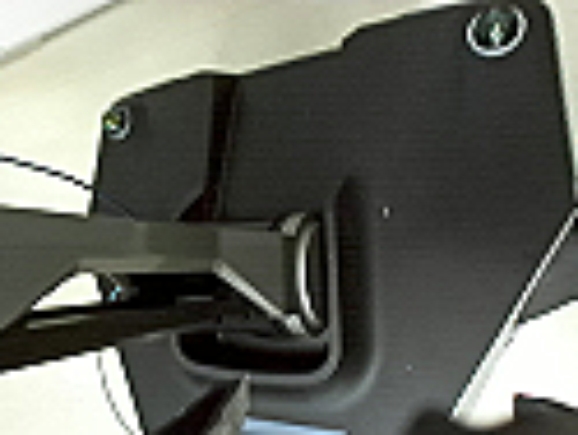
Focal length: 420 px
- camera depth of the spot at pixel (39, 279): 20.9cm
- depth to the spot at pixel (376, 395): 39.5cm
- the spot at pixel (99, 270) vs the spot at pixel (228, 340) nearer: the spot at pixel (99, 270)
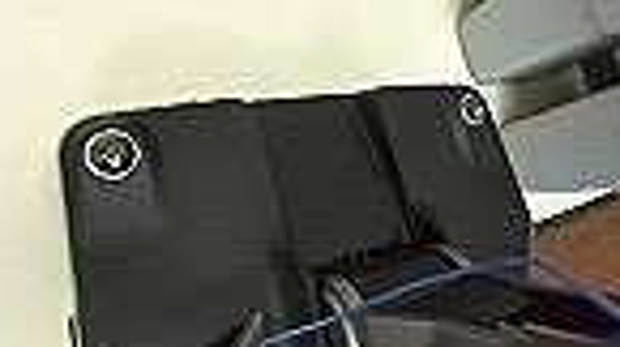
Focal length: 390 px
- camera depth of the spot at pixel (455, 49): 100.8cm
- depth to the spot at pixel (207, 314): 42.0cm
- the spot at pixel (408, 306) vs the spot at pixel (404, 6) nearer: the spot at pixel (408, 306)
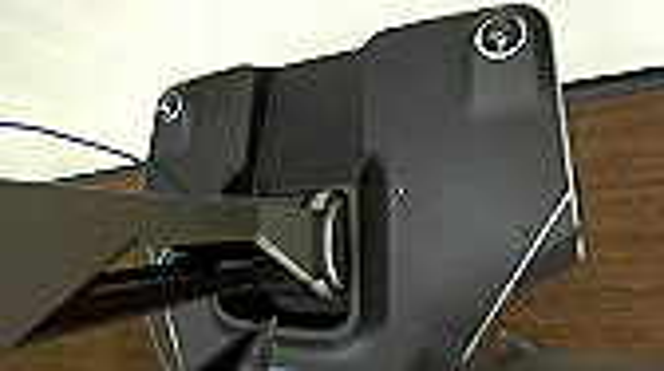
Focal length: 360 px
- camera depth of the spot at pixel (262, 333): 13.8cm
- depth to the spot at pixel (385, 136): 45.3cm
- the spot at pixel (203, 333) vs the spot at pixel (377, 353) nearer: the spot at pixel (377, 353)
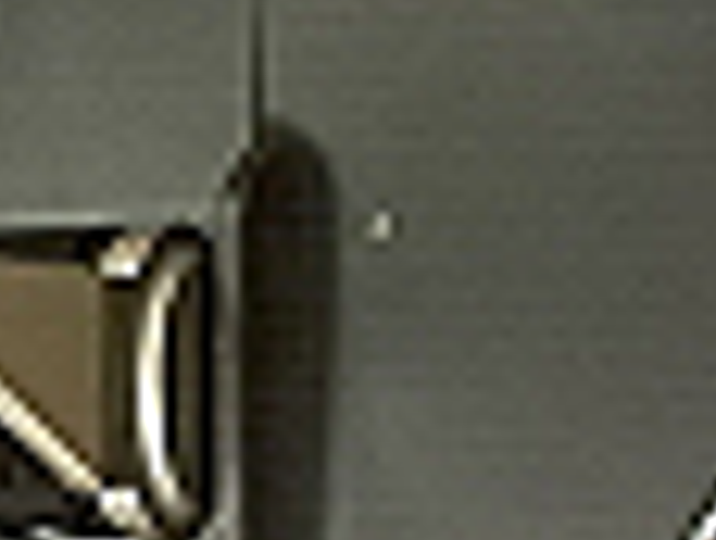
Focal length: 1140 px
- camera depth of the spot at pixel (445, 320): 45.0cm
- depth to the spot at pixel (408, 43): 47.8cm
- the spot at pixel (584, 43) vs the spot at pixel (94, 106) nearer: the spot at pixel (584, 43)
